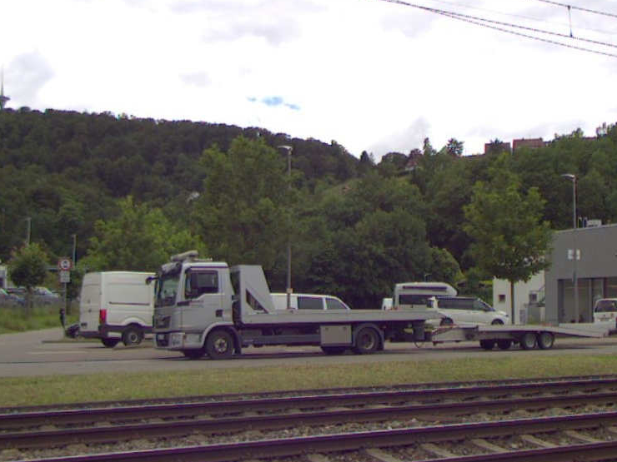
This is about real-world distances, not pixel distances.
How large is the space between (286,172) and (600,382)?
1690 centimetres

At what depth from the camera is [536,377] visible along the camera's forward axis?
43.8 feet

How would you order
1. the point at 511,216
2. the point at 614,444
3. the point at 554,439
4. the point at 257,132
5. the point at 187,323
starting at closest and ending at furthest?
the point at 614,444, the point at 554,439, the point at 187,323, the point at 257,132, the point at 511,216

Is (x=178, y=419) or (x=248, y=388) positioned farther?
(x=248, y=388)

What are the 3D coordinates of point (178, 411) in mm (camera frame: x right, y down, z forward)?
(-1684, 2240, 10433)

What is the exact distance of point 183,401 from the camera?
34.5 feet

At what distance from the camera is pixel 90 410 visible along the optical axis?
9.95 meters

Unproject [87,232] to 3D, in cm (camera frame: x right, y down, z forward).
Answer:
(-958, 8, 3544)

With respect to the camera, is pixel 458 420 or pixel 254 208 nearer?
pixel 458 420

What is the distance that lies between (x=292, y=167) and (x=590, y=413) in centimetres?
2051

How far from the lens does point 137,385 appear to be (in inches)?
455

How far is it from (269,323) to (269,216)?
243 inches

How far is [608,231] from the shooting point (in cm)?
5948

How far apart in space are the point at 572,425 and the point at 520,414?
74cm

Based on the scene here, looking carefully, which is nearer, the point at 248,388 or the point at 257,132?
the point at 248,388

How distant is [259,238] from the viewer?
101ft

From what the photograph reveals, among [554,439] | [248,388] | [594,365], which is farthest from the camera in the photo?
[594,365]

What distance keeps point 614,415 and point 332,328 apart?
44.8 ft

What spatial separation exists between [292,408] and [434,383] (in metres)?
3.57

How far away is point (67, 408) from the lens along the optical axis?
9840mm

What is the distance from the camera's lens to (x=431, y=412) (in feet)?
32.0

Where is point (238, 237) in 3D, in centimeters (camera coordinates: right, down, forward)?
(-263, 25, 3080)

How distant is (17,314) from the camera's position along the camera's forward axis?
173ft
